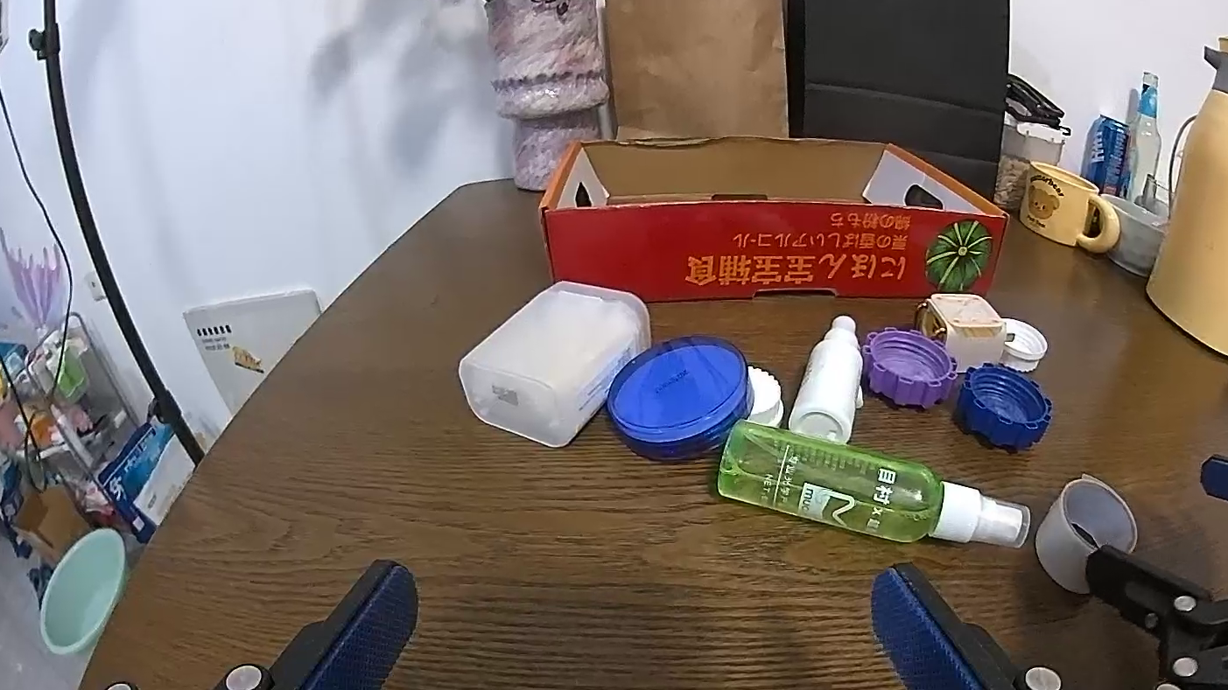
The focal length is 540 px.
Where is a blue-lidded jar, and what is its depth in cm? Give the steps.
Location: (677, 399)
Endpoints: (608, 412), (748, 386)
Span in the image = sqrt((748 - 608)^2 + (412 - 386)^2) = 142 px
Physical span: about 6.3 cm
Depth = focal length * physical span / span in the image = 540 * 6.3 / 142 = 24.0 cm
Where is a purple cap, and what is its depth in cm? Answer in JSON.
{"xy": [910, 367], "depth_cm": 26.0}
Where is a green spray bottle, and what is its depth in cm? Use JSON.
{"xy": [872, 493], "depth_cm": 18.1}
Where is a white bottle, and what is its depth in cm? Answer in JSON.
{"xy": [828, 399], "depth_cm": 22.4}
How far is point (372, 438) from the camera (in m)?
0.260
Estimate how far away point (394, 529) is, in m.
0.211
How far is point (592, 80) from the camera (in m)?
0.506
